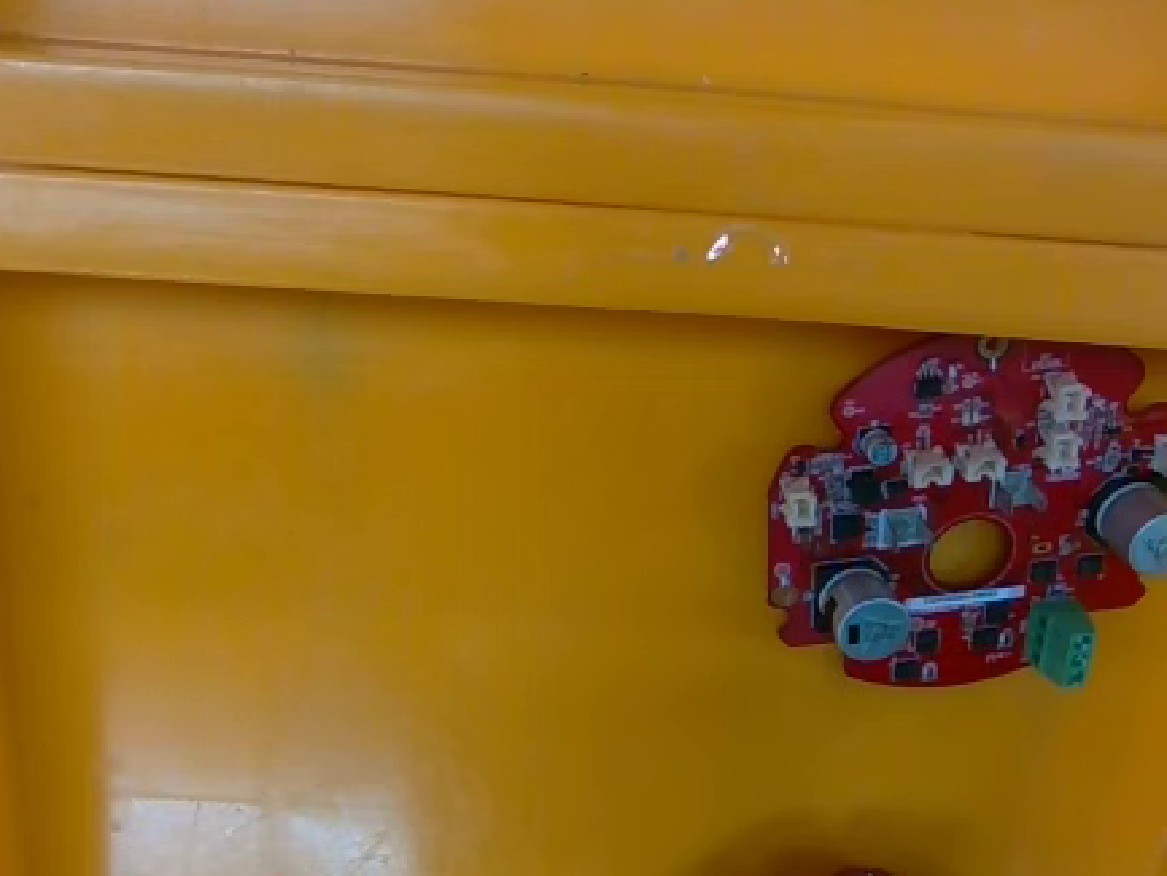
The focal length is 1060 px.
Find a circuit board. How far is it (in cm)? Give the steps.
Position in the image: (917, 446)
Opposite edges: (769, 512), (1090, 512)
Size in pixels = 1090 - 769 = 321 px
True size: about 7.1 cm
Distance = focal length * true size / size in pixels = 1060 * 7.1 / 321 = 23.4 cm
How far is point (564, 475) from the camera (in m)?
0.238
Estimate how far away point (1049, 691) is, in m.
0.259
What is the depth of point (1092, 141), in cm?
15.5
